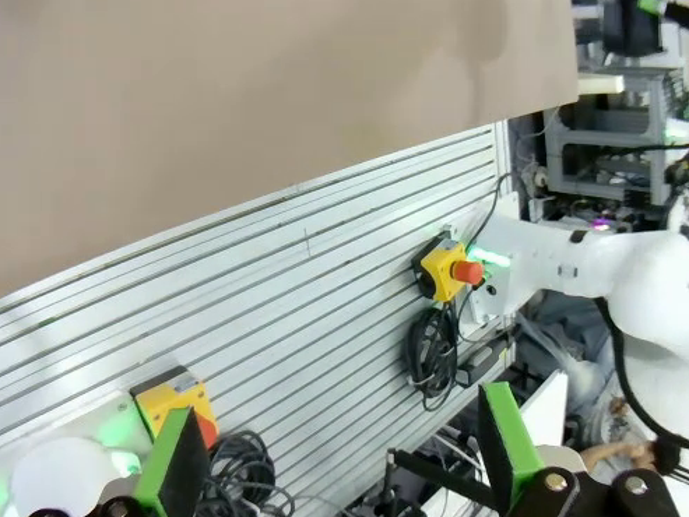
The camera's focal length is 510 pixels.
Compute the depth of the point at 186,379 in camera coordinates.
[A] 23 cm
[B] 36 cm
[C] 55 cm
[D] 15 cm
C
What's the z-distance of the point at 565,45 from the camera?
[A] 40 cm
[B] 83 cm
B
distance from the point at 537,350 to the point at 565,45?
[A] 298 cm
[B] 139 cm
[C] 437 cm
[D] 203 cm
D
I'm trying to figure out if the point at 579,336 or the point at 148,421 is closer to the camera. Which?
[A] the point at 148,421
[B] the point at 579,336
A
